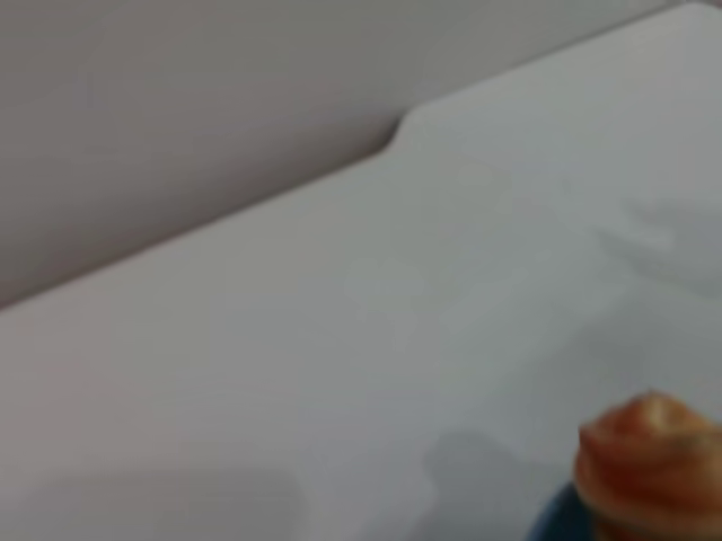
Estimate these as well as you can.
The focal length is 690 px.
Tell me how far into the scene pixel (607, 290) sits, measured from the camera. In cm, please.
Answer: Estimated at 37.7 cm.
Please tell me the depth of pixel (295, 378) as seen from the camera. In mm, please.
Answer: Around 306 mm.
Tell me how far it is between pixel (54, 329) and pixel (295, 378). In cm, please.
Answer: Roughly 10.6 cm.
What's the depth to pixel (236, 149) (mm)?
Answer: Approximately 346 mm.
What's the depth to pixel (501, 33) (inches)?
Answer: The camera is 17.1 in from pixel (501, 33).
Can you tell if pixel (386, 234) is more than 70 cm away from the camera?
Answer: no
